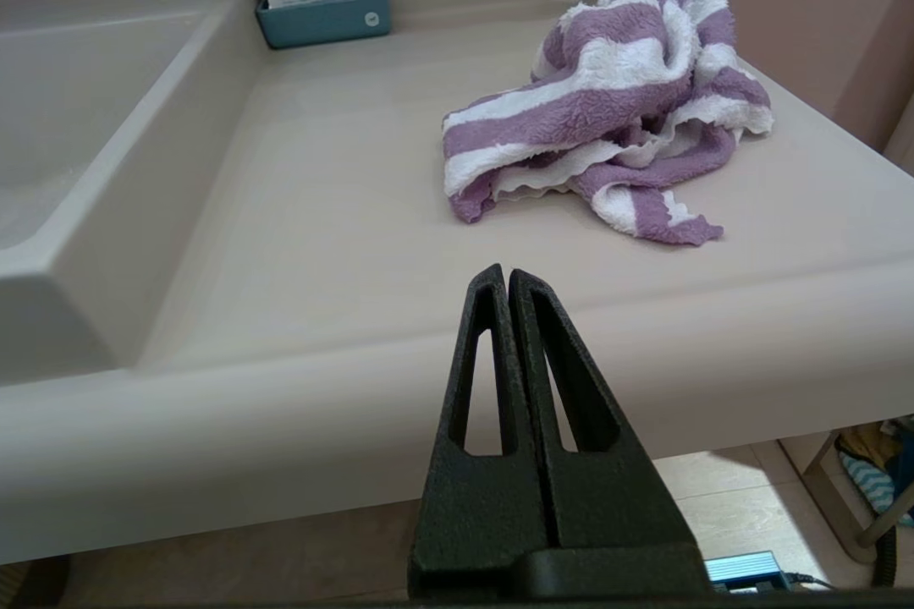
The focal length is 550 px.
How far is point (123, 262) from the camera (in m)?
0.231
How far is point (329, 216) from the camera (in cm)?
28.5
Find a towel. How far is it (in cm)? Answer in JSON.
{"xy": [604, 111], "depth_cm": 25.8}
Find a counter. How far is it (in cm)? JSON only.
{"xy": [334, 211], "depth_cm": 28.8}
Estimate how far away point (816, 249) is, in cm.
24.3
